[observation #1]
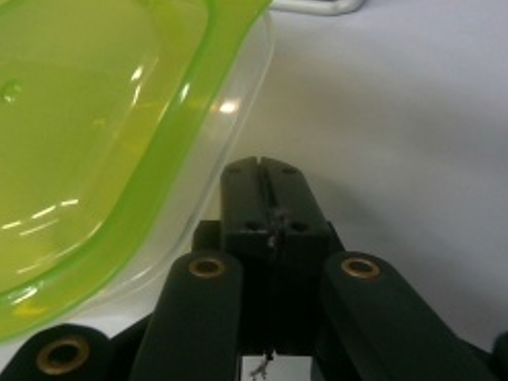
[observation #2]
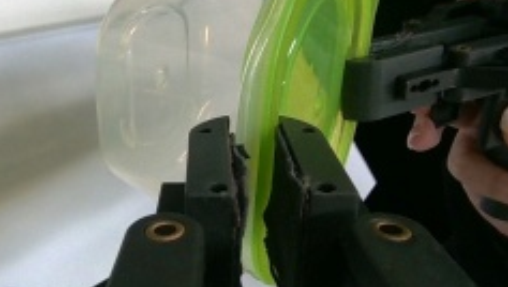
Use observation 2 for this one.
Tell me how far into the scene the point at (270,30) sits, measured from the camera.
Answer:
Somewhere near 10.4 centimetres.
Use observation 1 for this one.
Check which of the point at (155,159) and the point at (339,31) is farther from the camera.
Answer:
My answer is the point at (339,31).
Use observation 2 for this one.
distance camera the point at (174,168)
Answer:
The depth is 15.9 centimetres.
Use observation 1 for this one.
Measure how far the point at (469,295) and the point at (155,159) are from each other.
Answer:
Around 8.4 centimetres, point to point.
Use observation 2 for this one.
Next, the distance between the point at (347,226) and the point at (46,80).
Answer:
I'd say 25.0 centimetres.
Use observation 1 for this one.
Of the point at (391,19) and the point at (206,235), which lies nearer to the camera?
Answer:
Closer: the point at (206,235)
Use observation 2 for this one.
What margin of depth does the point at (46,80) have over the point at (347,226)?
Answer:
The point at (46,80) sits 19.8 centimetres further back.
